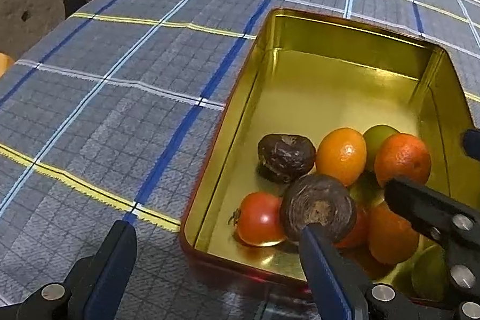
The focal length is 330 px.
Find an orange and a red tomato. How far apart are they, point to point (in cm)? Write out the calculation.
Orange: pixel (341, 154), depth ~ 19.4 cm
Red tomato: pixel (257, 214), depth ~ 17.8 cm
Difference in the image plane ~ 6.4 cm
Depth difference = 19.4 - 17.8 = 1.6 cm
Straight-line distance = sqrt(difference in the image plane**2 + depth difference**2) = sqrt(6.4**2 + 1.6**2) = 6.6 cm
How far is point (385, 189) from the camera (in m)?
0.14
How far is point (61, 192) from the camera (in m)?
0.22
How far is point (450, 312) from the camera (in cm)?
6.2
